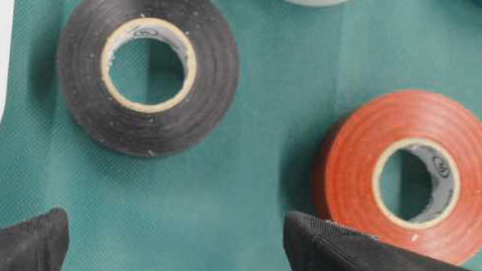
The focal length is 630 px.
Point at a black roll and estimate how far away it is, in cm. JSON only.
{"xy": [159, 8], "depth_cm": 24.4}
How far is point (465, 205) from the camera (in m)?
0.253
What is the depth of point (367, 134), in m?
0.250
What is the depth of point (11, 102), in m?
0.254
